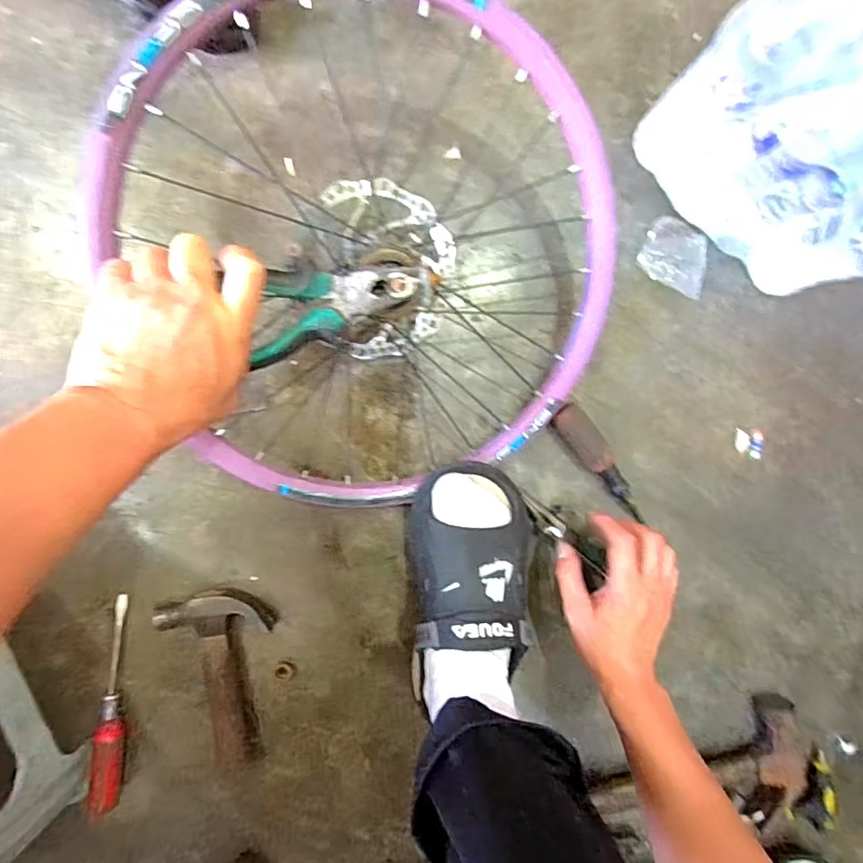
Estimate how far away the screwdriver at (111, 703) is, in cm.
48.3
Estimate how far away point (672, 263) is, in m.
0.505
